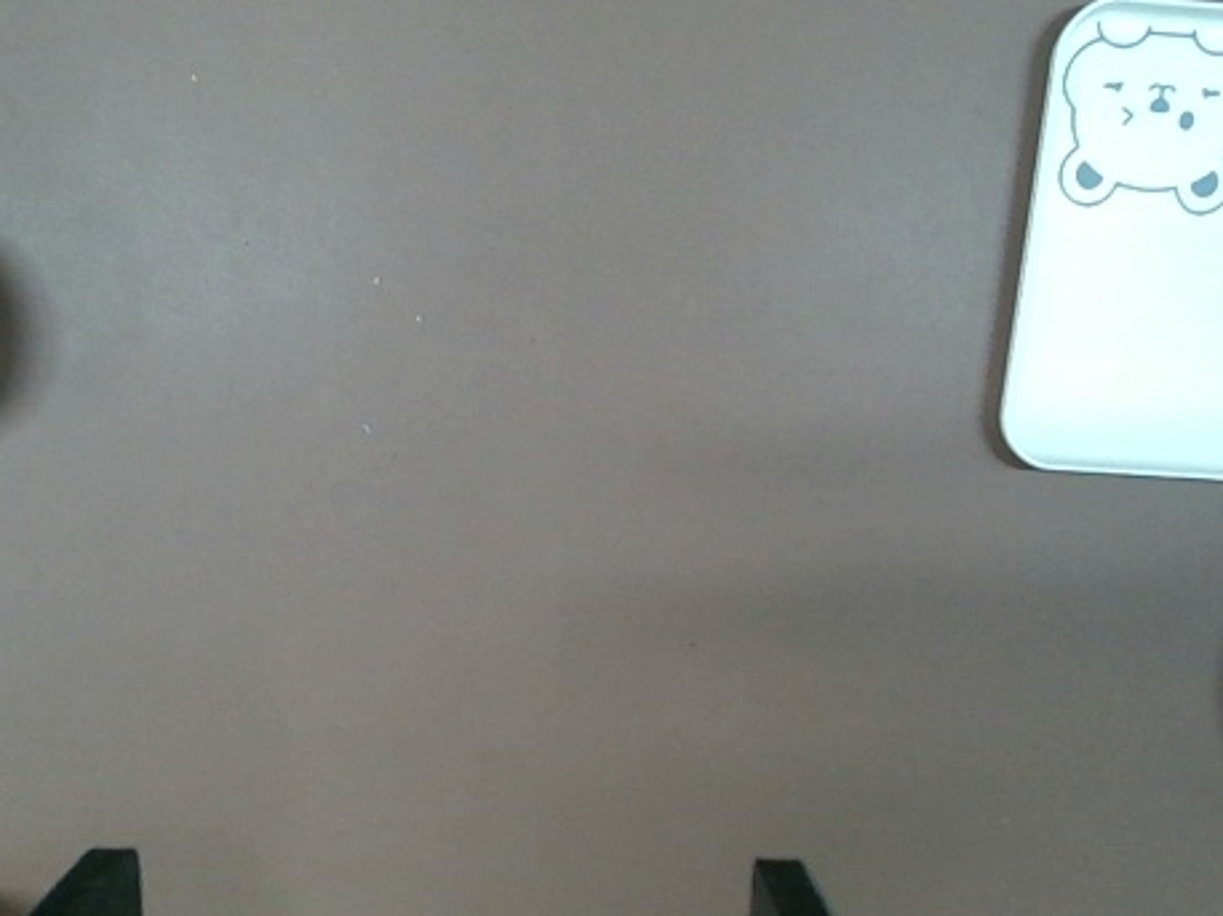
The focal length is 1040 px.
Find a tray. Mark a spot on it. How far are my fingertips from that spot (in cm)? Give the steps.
Where the fingertips would meet: pixel (448, 915), depth: about 16.4 cm
Tray: pixel (1184, 340), depth: about 61.6 cm
Forward = object depth - fingertip depth = 61.6 - 16.4 = 45.2 cm
Right of the fingertips: about 41.3 cm
Down from the fingertips: about -17.3 cm
Total distance = sqrt(forward^2 + right^2 + down^2) = sqrt(45.2^2 + 41.3^2 + (-17.3)^2) = 63.6 cm
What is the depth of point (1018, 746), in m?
0.661
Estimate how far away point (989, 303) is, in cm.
61.0
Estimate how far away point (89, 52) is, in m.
0.570
